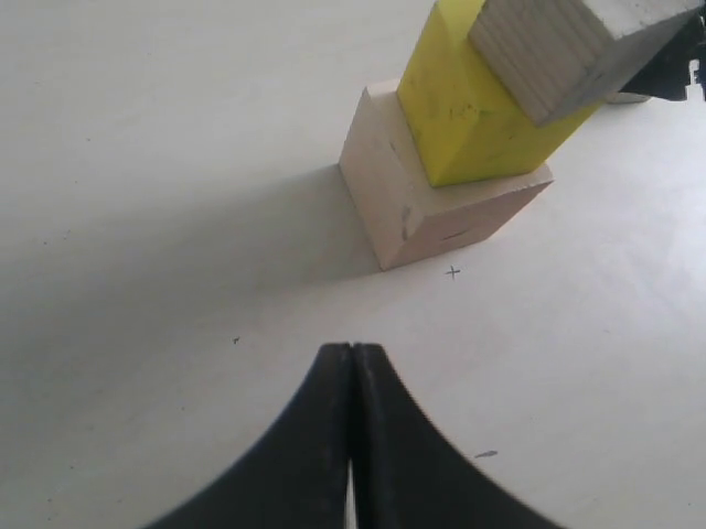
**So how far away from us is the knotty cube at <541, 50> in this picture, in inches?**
7.7 in.

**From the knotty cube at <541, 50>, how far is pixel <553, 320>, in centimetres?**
19.7 cm.

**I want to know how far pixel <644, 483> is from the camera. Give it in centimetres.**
31.2 cm.

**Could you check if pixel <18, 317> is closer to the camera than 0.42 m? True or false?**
True.

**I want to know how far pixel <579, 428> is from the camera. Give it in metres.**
0.317 m.

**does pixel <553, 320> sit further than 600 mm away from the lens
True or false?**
False.

